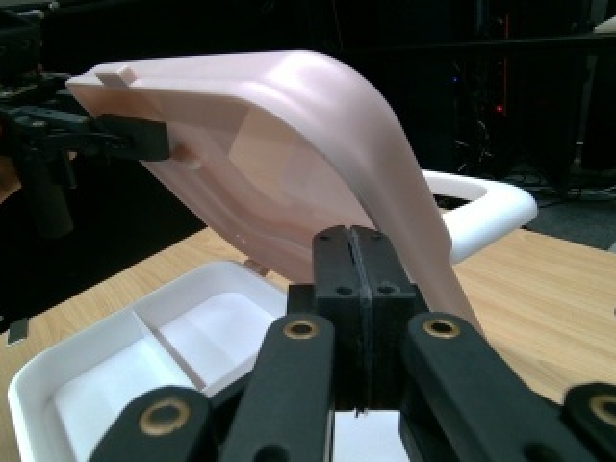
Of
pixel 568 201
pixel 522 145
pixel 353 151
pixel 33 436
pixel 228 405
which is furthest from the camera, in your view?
pixel 522 145

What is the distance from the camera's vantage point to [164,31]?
1.006m

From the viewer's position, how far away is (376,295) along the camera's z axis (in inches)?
2.99

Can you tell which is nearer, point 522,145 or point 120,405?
point 120,405

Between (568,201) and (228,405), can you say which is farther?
(568,201)

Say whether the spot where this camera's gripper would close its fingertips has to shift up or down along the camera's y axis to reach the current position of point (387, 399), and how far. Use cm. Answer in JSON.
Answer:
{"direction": "down", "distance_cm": 2.6}

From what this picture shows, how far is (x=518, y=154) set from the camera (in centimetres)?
192.9

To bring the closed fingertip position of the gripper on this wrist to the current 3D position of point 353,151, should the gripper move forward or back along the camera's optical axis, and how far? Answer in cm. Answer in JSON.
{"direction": "back", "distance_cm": 1.7}

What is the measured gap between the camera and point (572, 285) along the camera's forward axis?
0.406 metres

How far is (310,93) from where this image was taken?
0.095m

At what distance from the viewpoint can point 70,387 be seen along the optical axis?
0.865 ft

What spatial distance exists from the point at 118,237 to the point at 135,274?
0.534 metres

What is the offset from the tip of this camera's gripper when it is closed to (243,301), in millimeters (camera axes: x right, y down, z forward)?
(-58, 45, 196)

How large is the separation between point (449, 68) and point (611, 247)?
81.5cm

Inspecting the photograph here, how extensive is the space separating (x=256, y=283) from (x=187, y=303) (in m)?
0.057

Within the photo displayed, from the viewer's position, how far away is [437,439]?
0.068 metres

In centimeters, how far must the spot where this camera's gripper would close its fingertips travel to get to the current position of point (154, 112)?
16.9

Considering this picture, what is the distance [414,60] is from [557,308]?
1.156 meters

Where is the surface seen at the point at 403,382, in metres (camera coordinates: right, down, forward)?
(0.018, 0.029, 0.079)

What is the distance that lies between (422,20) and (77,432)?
1.492 meters

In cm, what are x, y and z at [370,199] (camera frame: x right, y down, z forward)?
(1.5, -0.8, 10.1)

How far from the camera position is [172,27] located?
101.4cm

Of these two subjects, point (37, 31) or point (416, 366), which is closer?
point (416, 366)

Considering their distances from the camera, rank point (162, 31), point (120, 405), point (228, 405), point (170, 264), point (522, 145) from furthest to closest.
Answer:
1. point (522, 145)
2. point (162, 31)
3. point (170, 264)
4. point (120, 405)
5. point (228, 405)

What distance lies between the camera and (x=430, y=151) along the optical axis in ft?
5.206

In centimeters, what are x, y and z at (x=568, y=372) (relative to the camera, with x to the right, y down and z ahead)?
(20.6, 11.2, 32.6)

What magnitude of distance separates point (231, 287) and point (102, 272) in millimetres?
878
